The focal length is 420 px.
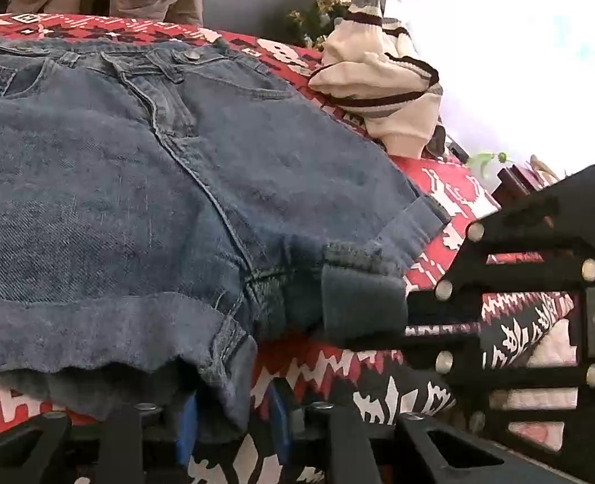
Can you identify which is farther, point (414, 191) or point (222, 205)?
point (414, 191)

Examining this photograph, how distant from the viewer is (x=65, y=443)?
0.242ft

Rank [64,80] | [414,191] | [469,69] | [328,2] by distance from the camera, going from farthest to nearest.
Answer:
1. [328,2]
2. [469,69]
3. [414,191]
4. [64,80]

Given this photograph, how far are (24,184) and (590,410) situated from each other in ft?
0.910

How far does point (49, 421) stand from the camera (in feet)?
0.260

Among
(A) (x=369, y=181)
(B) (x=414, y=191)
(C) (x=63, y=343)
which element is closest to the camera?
(C) (x=63, y=343)

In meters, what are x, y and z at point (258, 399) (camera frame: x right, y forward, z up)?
(-0.017, 0.183, -0.073)

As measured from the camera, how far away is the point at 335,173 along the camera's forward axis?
13.68 inches

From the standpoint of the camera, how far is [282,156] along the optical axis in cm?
32.6

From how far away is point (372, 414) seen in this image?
8.05 inches

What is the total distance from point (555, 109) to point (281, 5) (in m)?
1.167

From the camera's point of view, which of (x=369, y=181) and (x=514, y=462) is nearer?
(x=514, y=462)

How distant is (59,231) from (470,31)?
139.2 centimetres

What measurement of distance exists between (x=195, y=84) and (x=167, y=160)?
0.138 metres

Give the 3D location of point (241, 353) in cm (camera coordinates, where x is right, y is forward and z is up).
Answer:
(-2.3, 17.0, -4.6)

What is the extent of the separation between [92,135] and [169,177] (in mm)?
61

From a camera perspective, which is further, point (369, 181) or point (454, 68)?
point (454, 68)

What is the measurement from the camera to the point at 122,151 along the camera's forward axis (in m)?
0.243

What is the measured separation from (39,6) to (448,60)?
4.137 feet

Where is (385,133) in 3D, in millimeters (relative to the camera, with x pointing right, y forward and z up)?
(102, 463, 125)

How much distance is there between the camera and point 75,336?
14.7cm

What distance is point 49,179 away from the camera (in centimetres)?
20.0

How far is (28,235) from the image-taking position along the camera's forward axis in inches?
6.78
